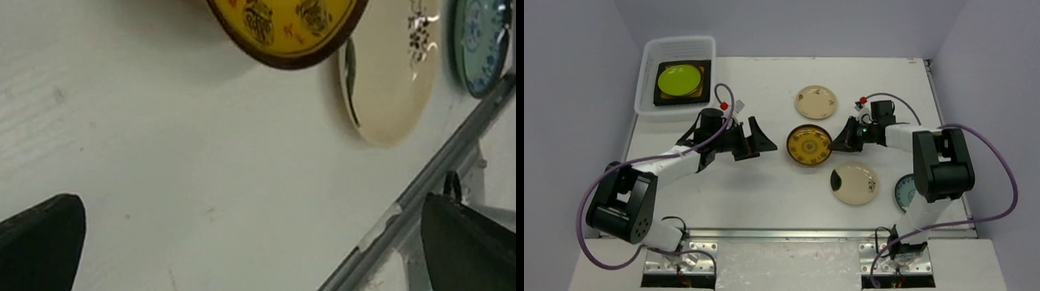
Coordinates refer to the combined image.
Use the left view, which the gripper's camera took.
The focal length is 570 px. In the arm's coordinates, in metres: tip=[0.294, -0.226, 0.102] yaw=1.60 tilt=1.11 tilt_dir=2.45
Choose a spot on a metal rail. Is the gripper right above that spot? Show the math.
Metal rail: pixel (356, 284)
Going straight down, the gripper lands at: (28, 165)
Offset right in the image ≈ 0.268 m
Offset up in the image ≈ -0.138 m
Image right, in the arm's axes = (cos(yaw), sin(yaw)) = (cos(1.60), sin(1.60)) = (-0.029, 1.000)
Image up, in the arm's axes = (-sin(yaw), cos(yaw)) = (-1.000, -0.029)
Move = offset right × image right + offset up × image up = 0.268 × (-0.029, 1.000) + (-0.138) × (-1.000, -0.029) = (0.130, 0.272) m
New position = tip + move = (0.294, -0.226) + (0.130, 0.272) = (0.424, 0.046) m
Distance to move = √(0.130² + 0.272²) = 0.301 m
Lined up (within 0.02 m)? 0.301 ≥ 0.02, so no
